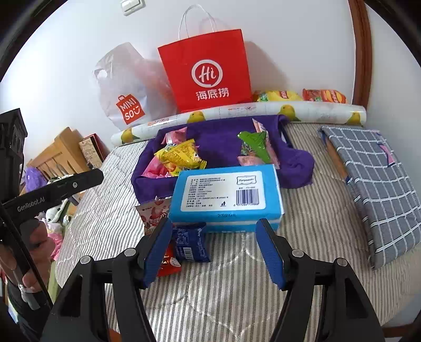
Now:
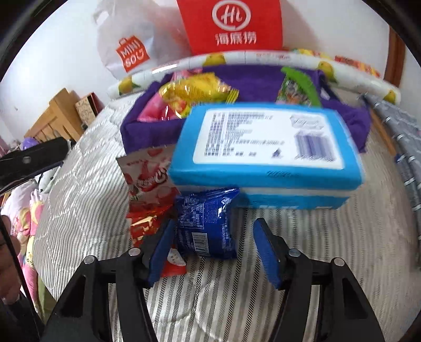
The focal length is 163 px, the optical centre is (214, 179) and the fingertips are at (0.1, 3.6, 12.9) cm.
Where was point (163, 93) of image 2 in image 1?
[159, 157]
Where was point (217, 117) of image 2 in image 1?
[193, 181]
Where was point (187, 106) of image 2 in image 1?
[176, 167]
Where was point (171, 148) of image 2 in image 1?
[168, 201]
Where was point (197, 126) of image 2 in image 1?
[182, 188]
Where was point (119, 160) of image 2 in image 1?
[137, 207]
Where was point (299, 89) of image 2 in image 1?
[251, 148]
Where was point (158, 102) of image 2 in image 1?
[156, 163]
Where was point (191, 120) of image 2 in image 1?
[178, 184]
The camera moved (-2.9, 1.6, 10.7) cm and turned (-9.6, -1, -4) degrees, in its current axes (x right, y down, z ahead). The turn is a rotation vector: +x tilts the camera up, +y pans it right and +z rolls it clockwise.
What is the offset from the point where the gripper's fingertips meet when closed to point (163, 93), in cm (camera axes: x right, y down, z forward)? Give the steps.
In image 1: (159, 157)
Lens distortion: too large to triangulate
Depth ≈ 19.5 cm
Right of the camera ≈ -7.0 cm
Down from the camera ≈ -11.9 cm
Offset = (right, down, depth) - fingertips = (-7.0, -11.9, 19.5) - (0.1, 3.6, 12.9) = (-7.1, -15.5, 6.6) cm
Would closing now pinch that exact spot? no
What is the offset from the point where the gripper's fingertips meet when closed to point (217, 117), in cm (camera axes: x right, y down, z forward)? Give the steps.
In image 1: (193, 181)
Lens distortion: too large to triangulate
Depth ≈ 13.6 cm
Right of the camera ≈ 0.3 cm
Down from the camera ≈ -5.4 cm
Offset = (right, down, depth) - fingertips = (0.3, -5.4, 13.6) - (0.1, 3.6, 12.9) = (0.2, -9.0, 0.7) cm
Would closing now pinch that exact spot? no
